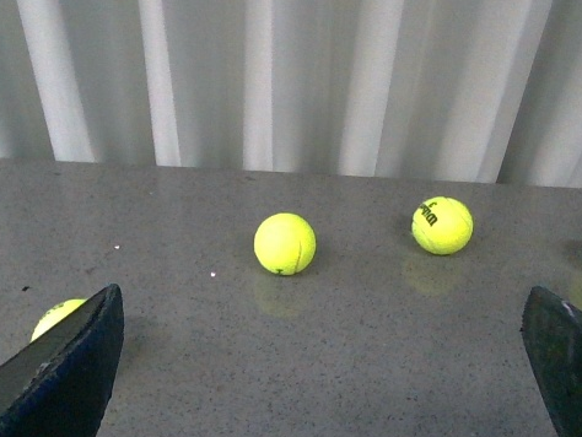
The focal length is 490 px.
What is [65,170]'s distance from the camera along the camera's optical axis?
0.722 m

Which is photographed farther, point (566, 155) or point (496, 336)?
point (566, 155)

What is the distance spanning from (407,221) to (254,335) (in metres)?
0.293

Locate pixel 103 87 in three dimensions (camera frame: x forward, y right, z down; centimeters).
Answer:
(68.7, -26.9, -18.8)

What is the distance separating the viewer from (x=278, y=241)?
514 mm

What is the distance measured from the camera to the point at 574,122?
694 millimetres

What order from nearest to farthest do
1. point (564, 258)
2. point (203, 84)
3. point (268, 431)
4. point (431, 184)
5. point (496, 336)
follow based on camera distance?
point (268, 431), point (496, 336), point (564, 258), point (203, 84), point (431, 184)

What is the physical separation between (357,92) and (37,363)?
0.648 metres

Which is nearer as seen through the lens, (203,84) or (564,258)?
(564,258)

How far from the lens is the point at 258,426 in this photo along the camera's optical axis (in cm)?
38.7

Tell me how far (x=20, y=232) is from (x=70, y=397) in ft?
1.911

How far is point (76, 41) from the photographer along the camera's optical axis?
2.119 ft

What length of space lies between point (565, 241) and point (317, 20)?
1.424 ft

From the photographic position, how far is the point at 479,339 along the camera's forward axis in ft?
1.582

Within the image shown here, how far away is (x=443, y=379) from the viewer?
436mm

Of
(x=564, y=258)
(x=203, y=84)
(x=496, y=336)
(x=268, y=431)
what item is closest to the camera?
(x=268, y=431)

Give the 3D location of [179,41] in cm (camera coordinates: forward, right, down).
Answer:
(63.7, -14.7, -23.5)

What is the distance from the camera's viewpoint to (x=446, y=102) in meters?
0.695

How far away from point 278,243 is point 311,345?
0.111m

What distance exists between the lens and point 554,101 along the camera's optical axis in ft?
2.294

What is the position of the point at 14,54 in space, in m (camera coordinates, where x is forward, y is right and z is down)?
(0.672, -0.394, -0.233)

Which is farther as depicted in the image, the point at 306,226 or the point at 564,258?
the point at 564,258

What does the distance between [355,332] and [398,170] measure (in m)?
0.340
